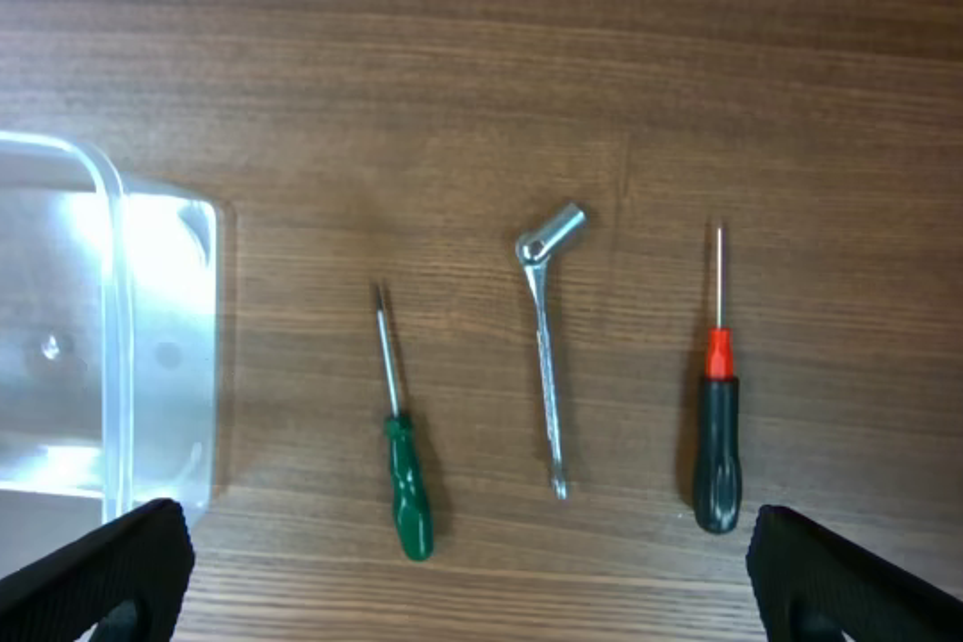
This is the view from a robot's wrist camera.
the small metal socket wrench sideways correction - Right 0.030m
the red-and-black screwdriver at column 719, row 466 left-right relation to gripper - Right
left or right the green screwdriver at column 411, row 500 - Left
